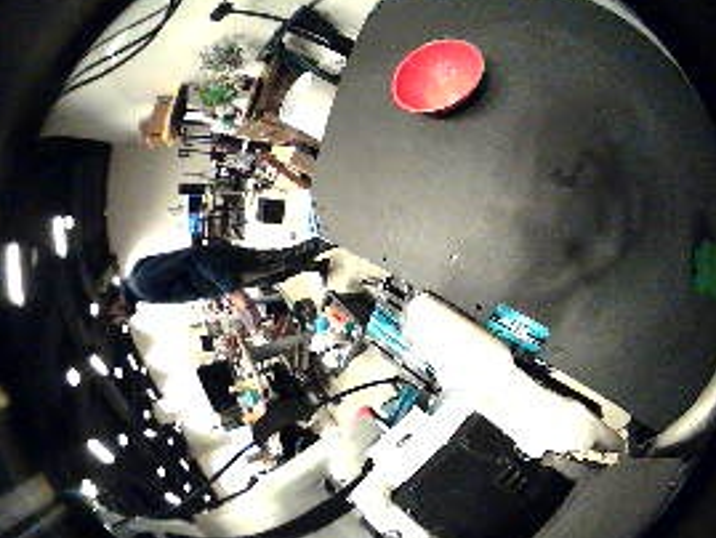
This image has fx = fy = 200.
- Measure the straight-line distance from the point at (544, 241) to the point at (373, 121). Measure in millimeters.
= 407
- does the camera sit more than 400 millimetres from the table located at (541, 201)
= no
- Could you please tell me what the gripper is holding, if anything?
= The gripper does not appear to be holding anything.
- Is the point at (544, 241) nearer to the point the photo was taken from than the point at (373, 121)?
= yes
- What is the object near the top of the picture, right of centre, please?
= It is a red bowl.
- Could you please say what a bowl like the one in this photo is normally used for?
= Holding or serving food.
